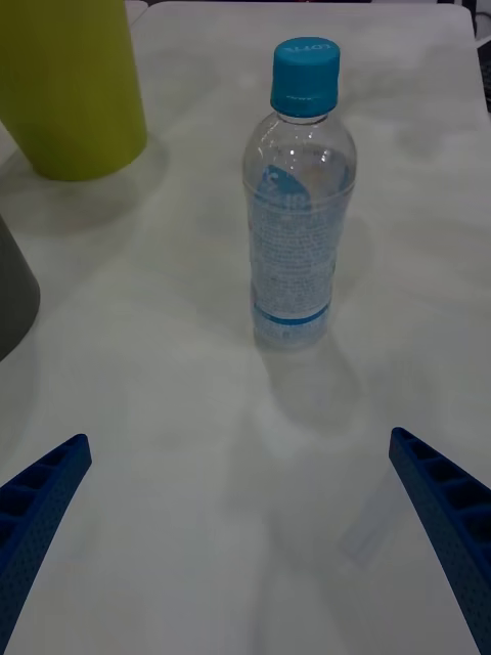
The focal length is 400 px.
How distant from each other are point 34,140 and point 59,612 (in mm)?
450

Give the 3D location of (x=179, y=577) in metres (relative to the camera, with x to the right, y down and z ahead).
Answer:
(-0.040, 0.154, 0.248)

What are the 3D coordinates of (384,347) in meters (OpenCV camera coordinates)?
(0.116, 0.015, 0.332)

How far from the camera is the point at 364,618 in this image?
0.231m

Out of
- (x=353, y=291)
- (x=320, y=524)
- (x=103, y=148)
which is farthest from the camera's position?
(x=103, y=148)

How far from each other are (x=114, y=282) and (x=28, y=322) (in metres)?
0.084

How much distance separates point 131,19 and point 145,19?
0.029 meters

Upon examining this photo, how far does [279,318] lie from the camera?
298 millimetres

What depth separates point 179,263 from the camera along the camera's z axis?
39.9 cm

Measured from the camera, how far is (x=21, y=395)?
32.6cm

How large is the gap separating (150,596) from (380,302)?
0.283 meters

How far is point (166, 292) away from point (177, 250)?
55 millimetres

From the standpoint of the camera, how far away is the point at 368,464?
0.280 metres

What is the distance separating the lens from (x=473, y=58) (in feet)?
1.963

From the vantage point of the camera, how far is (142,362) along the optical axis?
33.7 centimetres

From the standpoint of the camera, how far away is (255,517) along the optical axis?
26.5cm

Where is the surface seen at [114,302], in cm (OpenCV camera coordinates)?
(-12.2, -2.5, 37.5)

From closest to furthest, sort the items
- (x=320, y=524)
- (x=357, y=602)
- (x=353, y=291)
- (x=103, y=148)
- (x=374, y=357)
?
(x=357, y=602), (x=320, y=524), (x=374, y=357), (x=353, y=291), (x=103, y=148)

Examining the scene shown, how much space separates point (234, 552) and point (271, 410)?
0.099 meters

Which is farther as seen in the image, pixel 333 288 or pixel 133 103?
pixel 133 103

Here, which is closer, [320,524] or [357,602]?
[357,602]

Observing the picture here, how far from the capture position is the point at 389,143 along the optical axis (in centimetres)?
49.2

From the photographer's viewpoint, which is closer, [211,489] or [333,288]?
[211,489]
